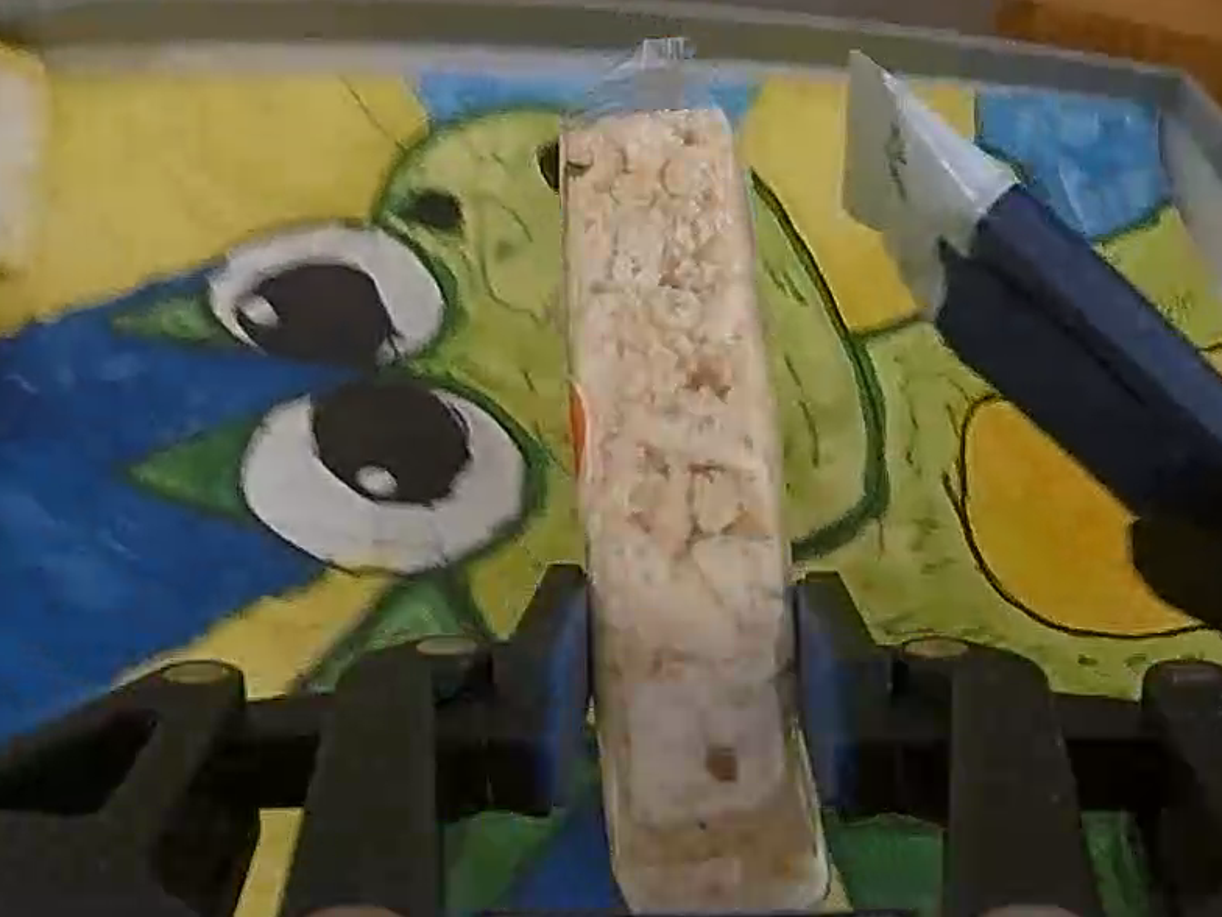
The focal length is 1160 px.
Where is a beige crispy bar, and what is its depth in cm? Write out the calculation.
Location: (671, 371)
Edges: (583, 524), (781, 502)
Size in the image = √((781 − 583)² + (524 − 502)²) = 199 px
Real size ≈ 2.6 cm
Distance from the camera = focal length × real size / size in the image = 1160 × 2.6 / 199 = 15.2 cm
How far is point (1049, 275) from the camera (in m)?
0.172
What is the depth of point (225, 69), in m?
0.259
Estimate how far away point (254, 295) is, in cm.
23.4
